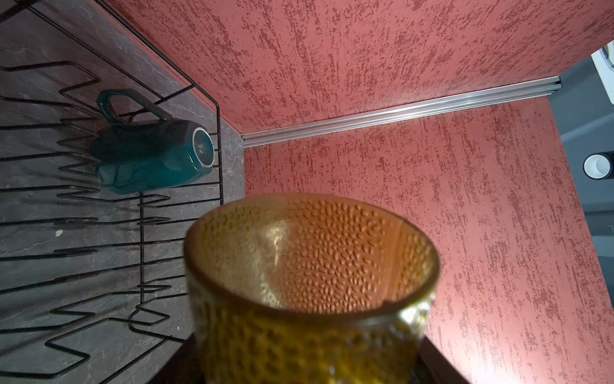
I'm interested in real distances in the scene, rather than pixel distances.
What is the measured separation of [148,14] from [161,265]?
370mm

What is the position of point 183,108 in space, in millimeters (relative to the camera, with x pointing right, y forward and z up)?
(-251, 448, 160)

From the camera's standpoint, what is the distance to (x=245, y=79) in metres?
0.488

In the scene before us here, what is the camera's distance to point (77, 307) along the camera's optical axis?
0.786ft

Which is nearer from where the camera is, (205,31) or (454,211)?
(205,31)

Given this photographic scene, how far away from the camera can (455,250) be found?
613 mm

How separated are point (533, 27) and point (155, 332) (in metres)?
0.843

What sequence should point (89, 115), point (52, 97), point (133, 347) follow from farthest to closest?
point (133, 347) → point (89, 115) → point (52, 97)

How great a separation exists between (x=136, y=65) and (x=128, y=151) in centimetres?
19.9

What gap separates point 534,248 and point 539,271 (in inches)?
2.16

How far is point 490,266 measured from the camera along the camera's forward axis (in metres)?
0.593

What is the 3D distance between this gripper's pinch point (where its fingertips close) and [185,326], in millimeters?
405

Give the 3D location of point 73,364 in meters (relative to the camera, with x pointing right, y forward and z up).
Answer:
(-0.247, 0.229, -0.174)

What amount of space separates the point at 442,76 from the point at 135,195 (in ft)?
2.305

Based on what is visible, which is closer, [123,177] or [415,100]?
[123,177]

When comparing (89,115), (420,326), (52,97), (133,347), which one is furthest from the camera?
(133,347)

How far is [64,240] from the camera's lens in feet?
0.765

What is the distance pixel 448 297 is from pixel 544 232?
0.302 m

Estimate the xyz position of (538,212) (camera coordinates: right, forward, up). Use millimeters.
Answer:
(643, 592, -57)

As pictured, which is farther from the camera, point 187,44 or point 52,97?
point 187,44

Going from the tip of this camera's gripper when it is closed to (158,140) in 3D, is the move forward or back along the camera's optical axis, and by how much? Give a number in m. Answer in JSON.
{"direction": "forward", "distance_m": 0.143}

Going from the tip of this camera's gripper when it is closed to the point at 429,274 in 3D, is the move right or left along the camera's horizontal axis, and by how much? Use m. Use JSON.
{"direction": "right", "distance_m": 0.037}

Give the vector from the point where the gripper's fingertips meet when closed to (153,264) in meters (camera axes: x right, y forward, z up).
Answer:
(-0.222, 0.224, -0.050)

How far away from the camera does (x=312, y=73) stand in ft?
1.604

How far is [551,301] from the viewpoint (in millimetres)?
557

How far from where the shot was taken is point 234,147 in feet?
2.130

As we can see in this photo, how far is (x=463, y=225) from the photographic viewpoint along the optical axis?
620 millimetres
